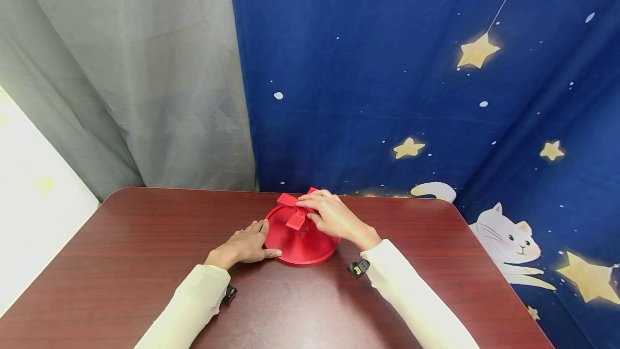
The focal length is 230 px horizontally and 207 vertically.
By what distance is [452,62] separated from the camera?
0.428m

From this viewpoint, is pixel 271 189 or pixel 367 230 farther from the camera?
pixel 271 189

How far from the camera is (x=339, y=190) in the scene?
684 mm

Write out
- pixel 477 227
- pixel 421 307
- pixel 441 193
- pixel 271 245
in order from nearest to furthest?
pixel 421 307, pixel 271 245, pixel 477 227, pixel 441 193

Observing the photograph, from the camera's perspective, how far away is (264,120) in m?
0.494

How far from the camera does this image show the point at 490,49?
1.370ft

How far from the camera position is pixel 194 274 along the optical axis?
378mm

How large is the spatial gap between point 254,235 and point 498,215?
0.588 meters

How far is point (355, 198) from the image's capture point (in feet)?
2.303

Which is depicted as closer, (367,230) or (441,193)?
(367,230)

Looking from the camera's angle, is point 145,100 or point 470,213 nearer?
point 145,100

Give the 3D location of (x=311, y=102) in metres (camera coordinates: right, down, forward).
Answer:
(-0.010, -0.161, 0.464)

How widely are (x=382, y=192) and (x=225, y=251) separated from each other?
0.480 metres

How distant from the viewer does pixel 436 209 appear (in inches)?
28.09

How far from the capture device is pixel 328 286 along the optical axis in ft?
1.607

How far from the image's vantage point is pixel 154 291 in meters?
0.440

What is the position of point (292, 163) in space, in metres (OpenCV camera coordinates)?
(-0.061, -0.029, 0.592)

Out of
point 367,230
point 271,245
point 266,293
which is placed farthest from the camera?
point 271,245

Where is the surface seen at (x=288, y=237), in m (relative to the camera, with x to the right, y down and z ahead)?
(-0.066, 0.172, 0.559)

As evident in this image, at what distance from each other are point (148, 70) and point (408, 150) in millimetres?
583

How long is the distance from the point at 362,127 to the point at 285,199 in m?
0.249

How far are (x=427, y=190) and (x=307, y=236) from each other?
1.366 ft

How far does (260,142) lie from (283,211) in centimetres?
21.8
